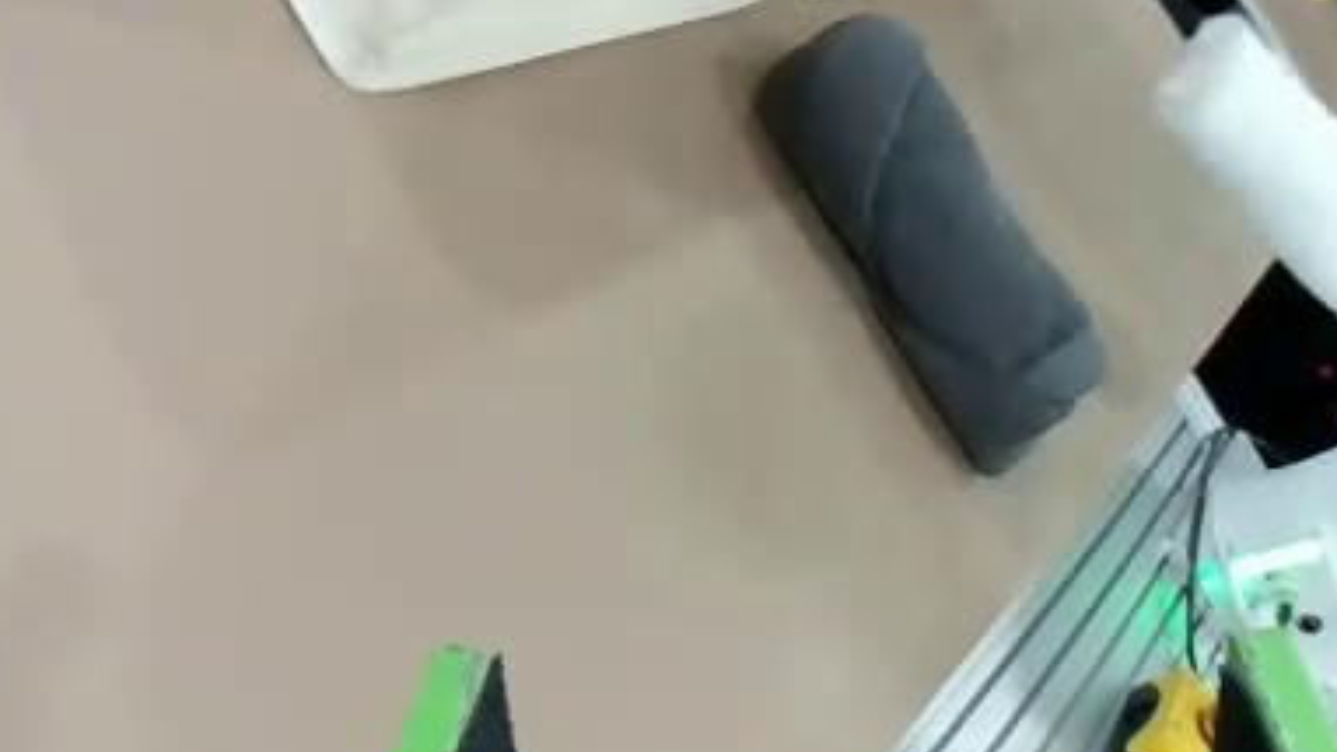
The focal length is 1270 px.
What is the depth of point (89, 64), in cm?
35.6
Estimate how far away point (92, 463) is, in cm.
30.9
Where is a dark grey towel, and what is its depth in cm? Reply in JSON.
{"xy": [995, 334], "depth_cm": 56.3}
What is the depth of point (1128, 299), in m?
0.801
